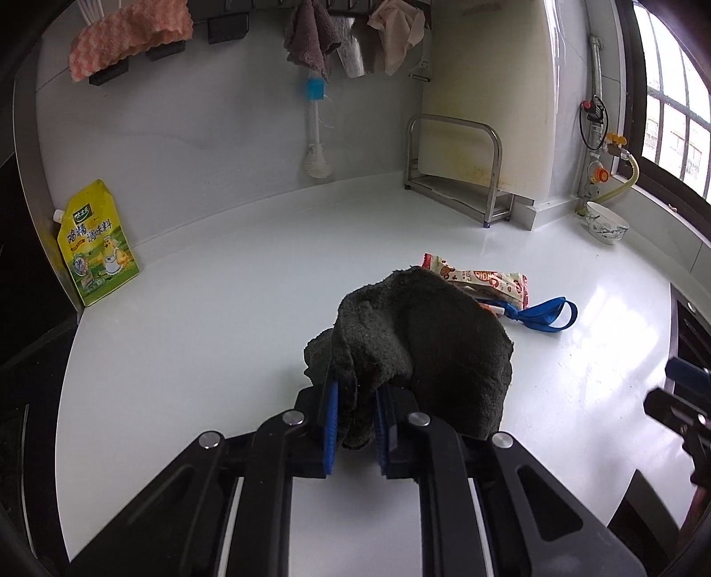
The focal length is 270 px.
(1) Which is the more faraway one, the white counter at x=222, y=337 or the dark grey cloth at x=422, y=346? Format: JSON
Solution: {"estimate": "white counter"}
(2) Distance of the steel rack at x=458, y=173 from the lens? [centimetres] Format: JSON
Solution: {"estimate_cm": 41.7}
(3) depth from camera for the wrapper at x=485, y=280
[centimetres] Format: JSON
Solution: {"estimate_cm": 24.4}
(4) From where this photo was taken, how far away is the surface at x=445, y=373? [centimetres] Format: JSON
Solution: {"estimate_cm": 10.9}
(5) Tell me the distance between the camera and the surface at x=159, y=124. [centimetres] Format: JSON
Solution: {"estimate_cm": 26.0}
(6) How far does the surface at x=503, y=388 lie from the point of view of this shot? [centimetres] Format: JSON
Solution: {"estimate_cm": 10.6}
(7) Camera-wise, the surface at x=338, y=509 or the surface at x=167, y=315, which is closer? Format: JSON
Solution: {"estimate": "surface at x=338, y=509"}
